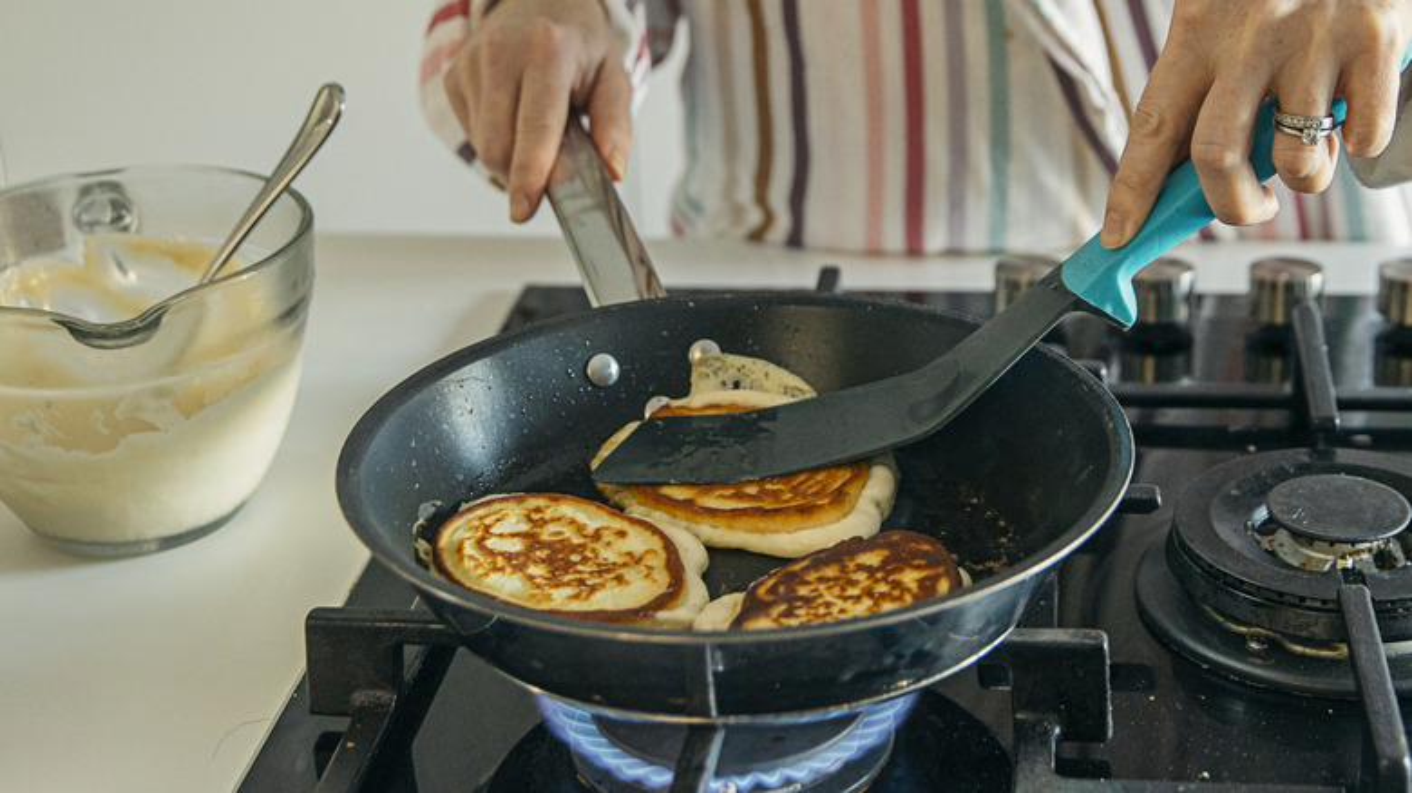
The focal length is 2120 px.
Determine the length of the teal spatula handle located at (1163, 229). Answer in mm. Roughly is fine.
133 mm
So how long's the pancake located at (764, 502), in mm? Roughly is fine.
101 mm
